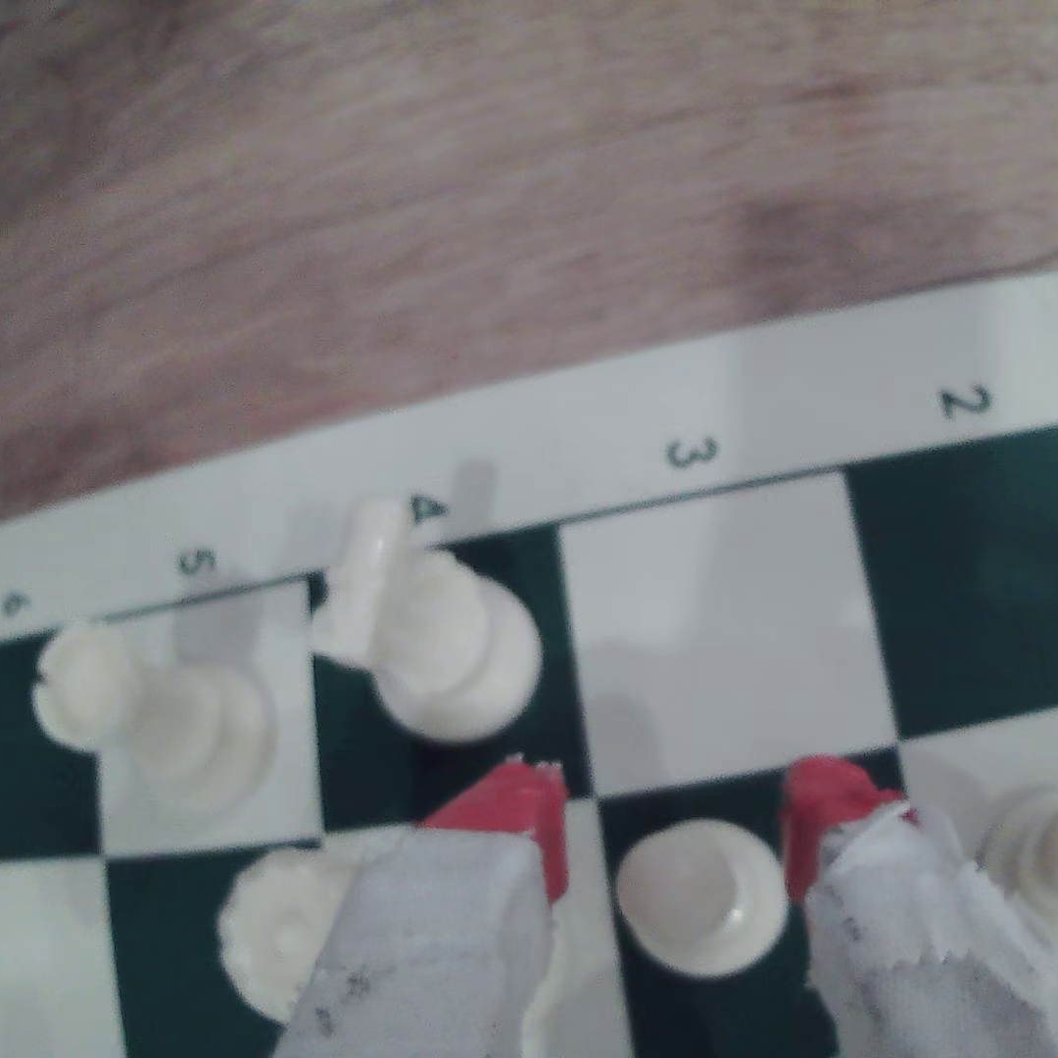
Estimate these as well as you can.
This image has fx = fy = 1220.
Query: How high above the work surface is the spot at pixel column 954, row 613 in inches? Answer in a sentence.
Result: Its height is 0.0 inches.
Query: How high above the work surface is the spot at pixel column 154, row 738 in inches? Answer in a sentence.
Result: Its height is 0.8 inches.
